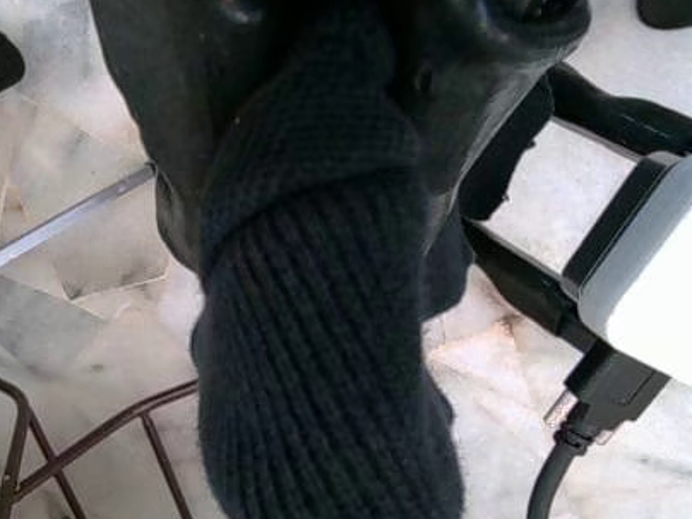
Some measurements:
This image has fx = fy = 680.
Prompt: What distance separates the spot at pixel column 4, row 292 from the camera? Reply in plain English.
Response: The z-distance from the camera to the spot at pixel column 4, row 292 is 108.2 centimeters.

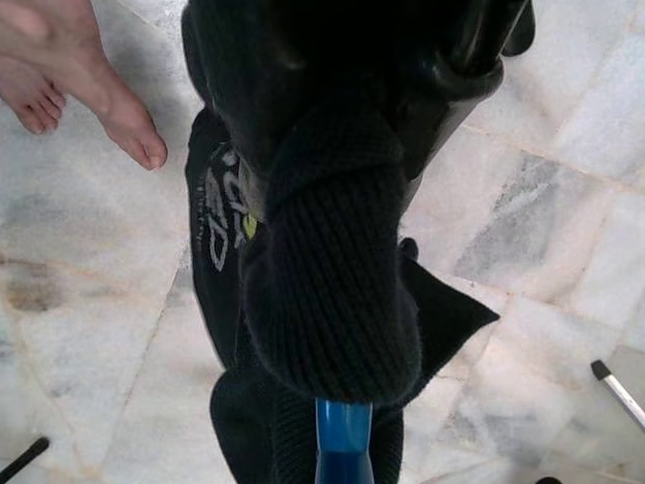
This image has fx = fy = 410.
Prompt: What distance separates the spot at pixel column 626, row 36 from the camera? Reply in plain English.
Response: The z-distance from the camera to the spot at pixel column 626, row 36 is 64.1 centimeters.

